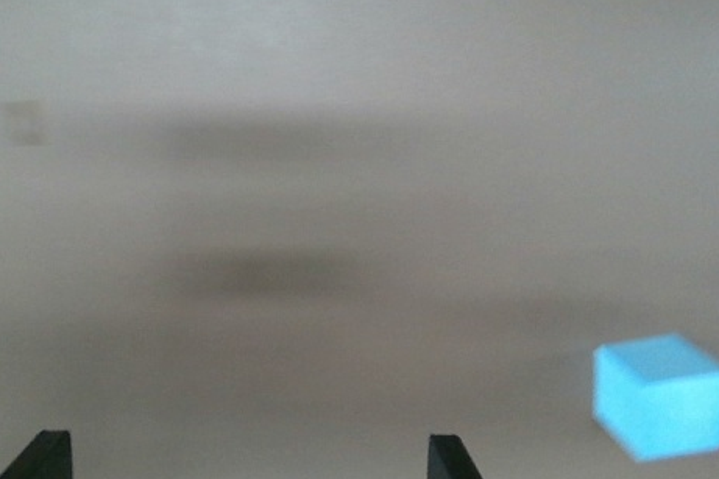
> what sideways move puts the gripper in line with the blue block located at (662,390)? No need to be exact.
Right: 27 centimetres.
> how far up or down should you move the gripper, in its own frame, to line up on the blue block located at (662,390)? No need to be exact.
Down: 8 centimetres.
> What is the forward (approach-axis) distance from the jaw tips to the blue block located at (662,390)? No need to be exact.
25 centimetres.
